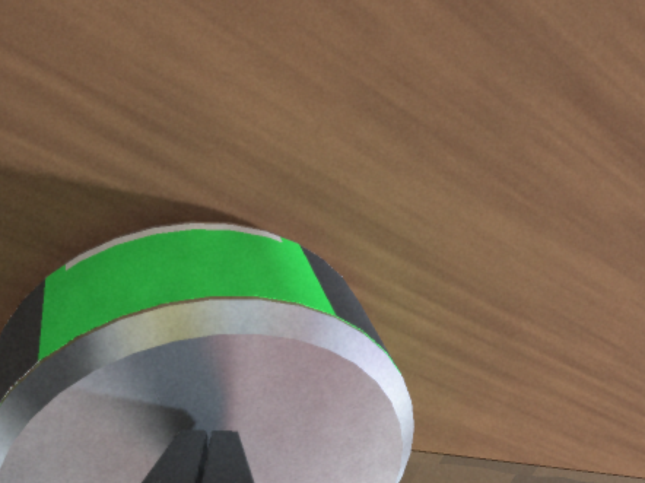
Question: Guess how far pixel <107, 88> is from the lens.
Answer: 11.8 cm.

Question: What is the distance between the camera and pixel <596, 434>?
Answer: About 21.1 cm from the camera.

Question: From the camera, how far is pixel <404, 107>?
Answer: Around 13.7 cm.

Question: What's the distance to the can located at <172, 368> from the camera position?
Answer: Close to 10.7 cm.

